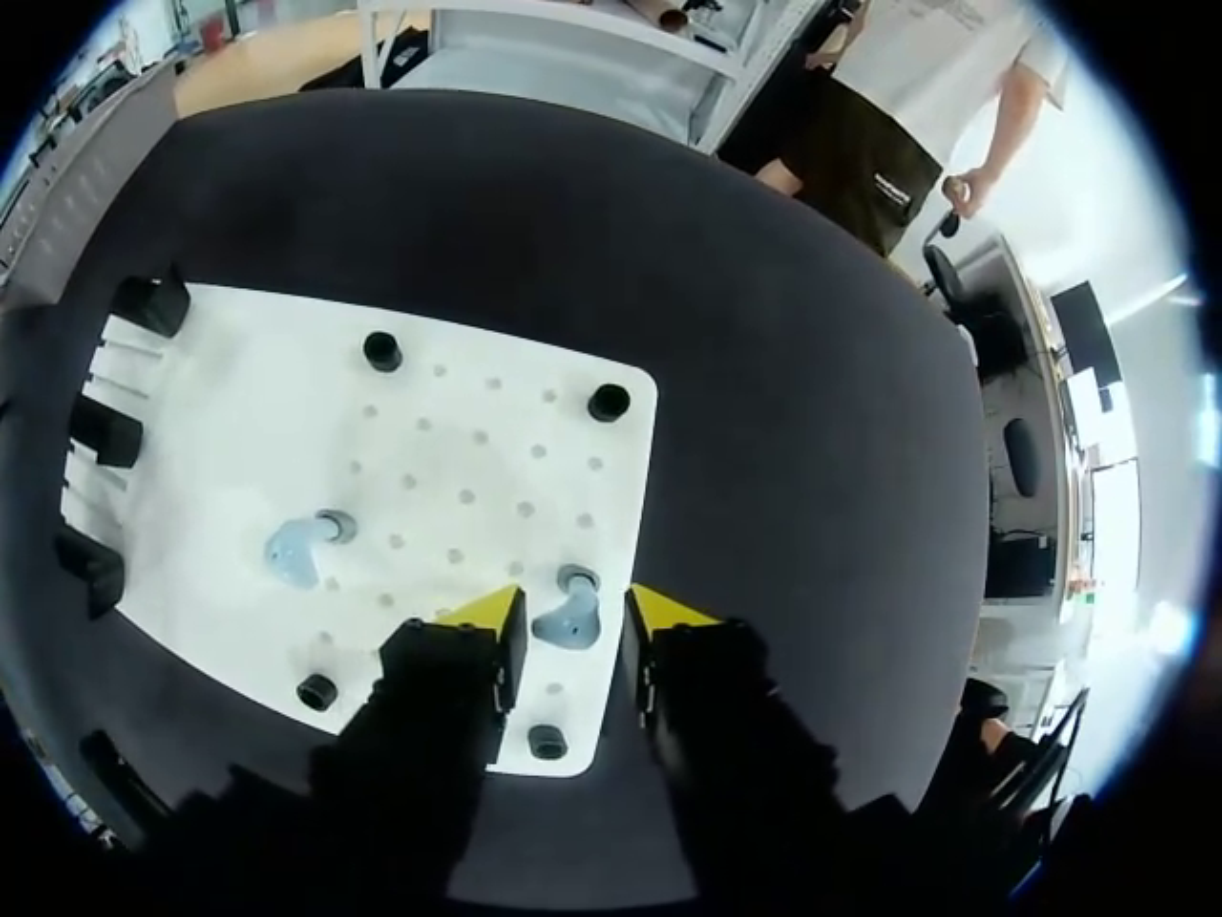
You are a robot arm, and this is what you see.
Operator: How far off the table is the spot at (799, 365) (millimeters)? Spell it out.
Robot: zero millimetres
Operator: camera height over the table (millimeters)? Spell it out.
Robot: one hundred thirty-nine millimetres
